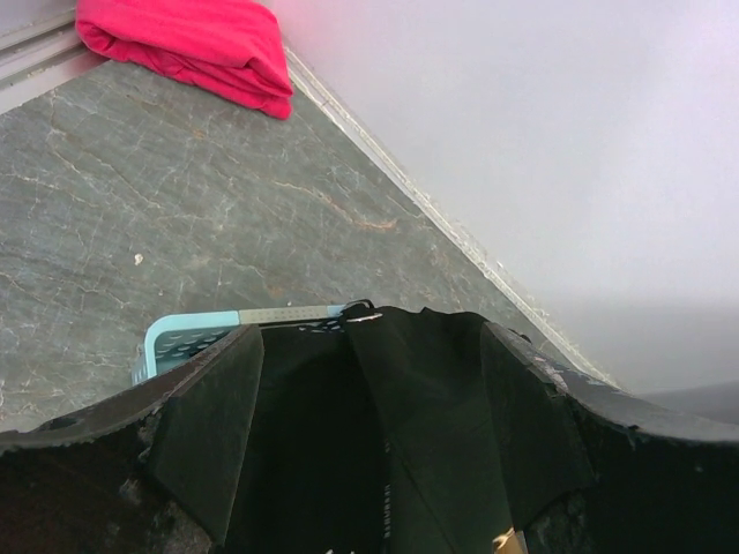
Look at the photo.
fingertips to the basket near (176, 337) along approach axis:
0.085 m.
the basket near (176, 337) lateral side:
Left.
